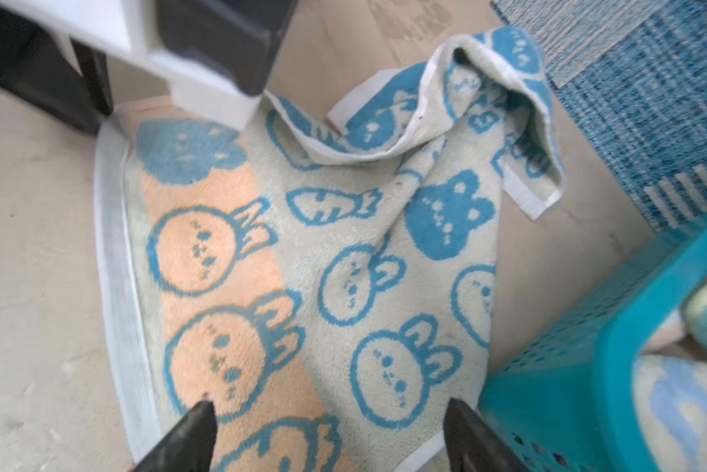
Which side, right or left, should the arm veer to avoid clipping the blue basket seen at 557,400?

Left

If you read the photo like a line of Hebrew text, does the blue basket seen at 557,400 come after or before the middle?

Before

